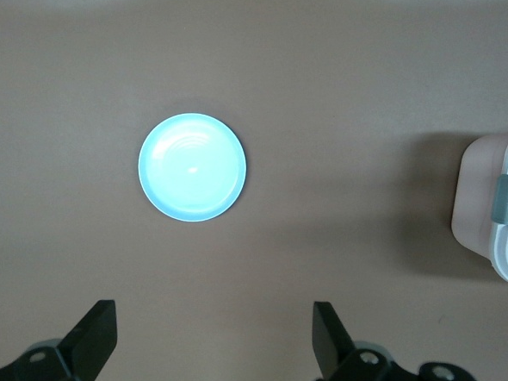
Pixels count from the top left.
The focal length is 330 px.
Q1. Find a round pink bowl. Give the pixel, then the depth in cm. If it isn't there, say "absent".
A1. absent

Q2. At which pixel can you see the light blue plate, and how far away, in cm? If it isn't there, say "absent".
A2. (191, 166), 58.4 cm

